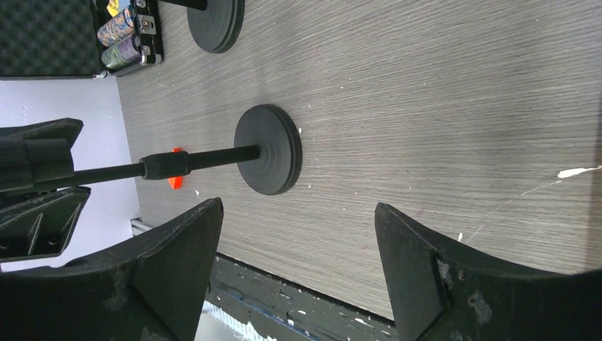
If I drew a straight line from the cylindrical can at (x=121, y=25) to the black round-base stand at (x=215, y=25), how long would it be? ~25 centimeters
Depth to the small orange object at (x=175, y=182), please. ~56 centimeters
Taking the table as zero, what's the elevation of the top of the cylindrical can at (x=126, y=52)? ~5 centimeters
